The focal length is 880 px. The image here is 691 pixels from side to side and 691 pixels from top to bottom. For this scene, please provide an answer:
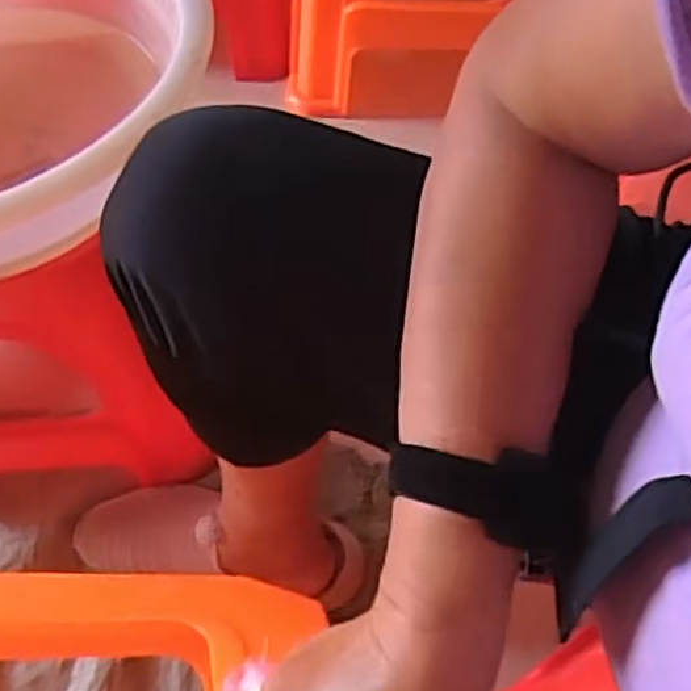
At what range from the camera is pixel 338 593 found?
0.822 meters

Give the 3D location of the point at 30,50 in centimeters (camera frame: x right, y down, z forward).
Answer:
(-28.1, -26.5, 75.2)

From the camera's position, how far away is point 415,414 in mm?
370

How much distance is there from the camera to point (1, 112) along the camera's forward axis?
2.325ft

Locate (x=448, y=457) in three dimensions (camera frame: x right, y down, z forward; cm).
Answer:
(4.0, 4.1, 35.3)

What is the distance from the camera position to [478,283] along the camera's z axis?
355 mm

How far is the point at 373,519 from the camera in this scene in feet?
2.834

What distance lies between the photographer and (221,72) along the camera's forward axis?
47.53 inches

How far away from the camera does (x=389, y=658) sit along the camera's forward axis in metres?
0.352

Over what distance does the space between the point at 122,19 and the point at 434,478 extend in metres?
0.548

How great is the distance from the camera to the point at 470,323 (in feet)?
1.172

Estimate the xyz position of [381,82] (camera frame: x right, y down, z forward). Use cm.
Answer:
(4.7, -35.4, 113.3)

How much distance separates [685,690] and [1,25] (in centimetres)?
72.4

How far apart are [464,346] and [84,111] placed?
1.562 ft

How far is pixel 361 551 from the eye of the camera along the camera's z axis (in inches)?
33.16

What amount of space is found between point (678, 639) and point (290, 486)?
0.433 metres
